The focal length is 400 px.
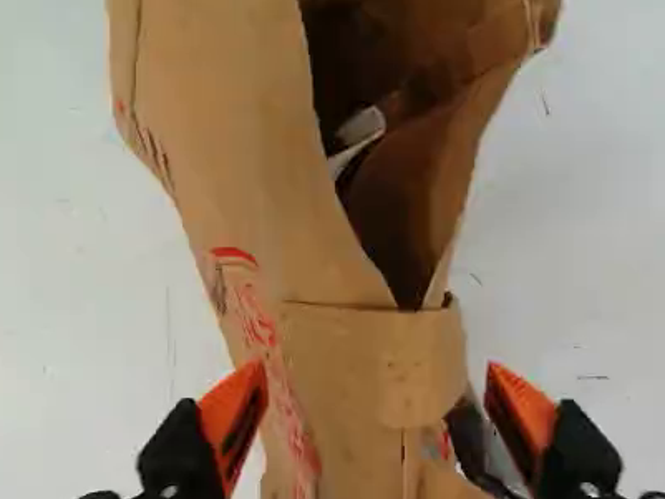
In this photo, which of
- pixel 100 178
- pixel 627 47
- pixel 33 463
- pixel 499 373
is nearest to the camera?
pixel 499 373

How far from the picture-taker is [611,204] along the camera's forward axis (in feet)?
1.120

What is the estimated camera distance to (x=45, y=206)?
403 mm

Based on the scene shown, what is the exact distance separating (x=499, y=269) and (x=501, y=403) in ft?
0.743

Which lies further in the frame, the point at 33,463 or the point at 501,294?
the point at 33,463

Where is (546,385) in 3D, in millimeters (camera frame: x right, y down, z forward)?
(217, 137, 365)

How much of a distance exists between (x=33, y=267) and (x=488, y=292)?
0.439m

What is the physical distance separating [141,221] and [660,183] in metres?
0.478

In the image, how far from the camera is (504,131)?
347mm

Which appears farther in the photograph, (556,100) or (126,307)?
(126,307)

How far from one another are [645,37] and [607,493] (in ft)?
1.258

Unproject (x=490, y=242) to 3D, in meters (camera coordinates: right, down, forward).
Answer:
(0.147, -0.006, 0.358)

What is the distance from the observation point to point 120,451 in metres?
0.427

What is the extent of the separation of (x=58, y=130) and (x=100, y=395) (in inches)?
10.14

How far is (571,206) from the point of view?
0.346m

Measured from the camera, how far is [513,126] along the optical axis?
34.5 centimetres

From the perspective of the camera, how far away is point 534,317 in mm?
360

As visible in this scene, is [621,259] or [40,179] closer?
[621,259]

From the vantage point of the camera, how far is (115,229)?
1.306ft

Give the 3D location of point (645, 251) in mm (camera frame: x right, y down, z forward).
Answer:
(295, 0, 341)

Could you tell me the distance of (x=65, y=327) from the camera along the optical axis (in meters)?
0.416

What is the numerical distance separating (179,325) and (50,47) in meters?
0.263

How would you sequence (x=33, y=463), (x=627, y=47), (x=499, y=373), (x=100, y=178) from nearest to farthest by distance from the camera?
(x=499, y=373), (x=627, y=47), (x=100, y=178), (x=33, y=463)
